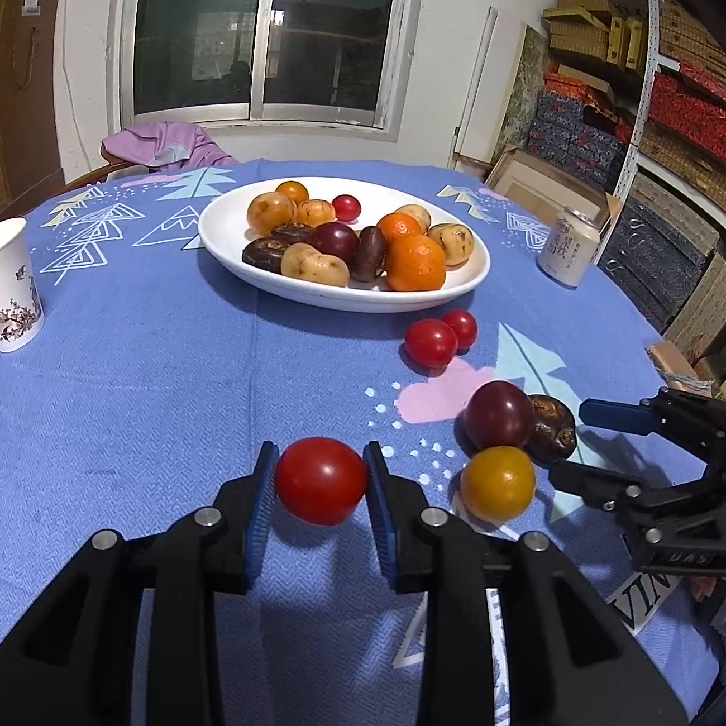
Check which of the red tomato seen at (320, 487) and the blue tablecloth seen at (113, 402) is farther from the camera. the blue tablecloth
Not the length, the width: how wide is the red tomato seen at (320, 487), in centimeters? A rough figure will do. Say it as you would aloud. three centimetres
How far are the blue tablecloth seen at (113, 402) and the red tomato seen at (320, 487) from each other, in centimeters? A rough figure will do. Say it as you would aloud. fourteen centimetres
